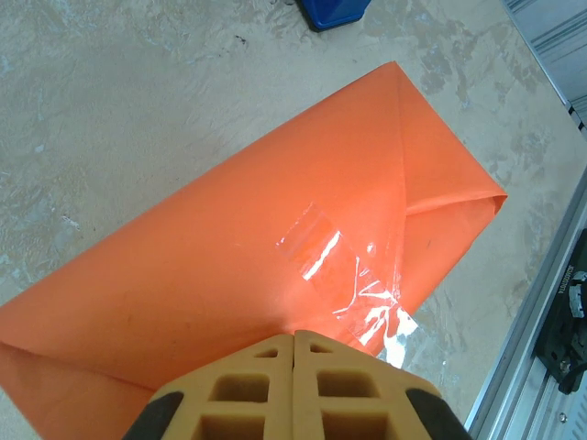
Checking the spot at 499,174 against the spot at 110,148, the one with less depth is the spot at 110,148.
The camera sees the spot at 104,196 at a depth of 218 millimetres.
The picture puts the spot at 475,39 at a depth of 420 millimetres.
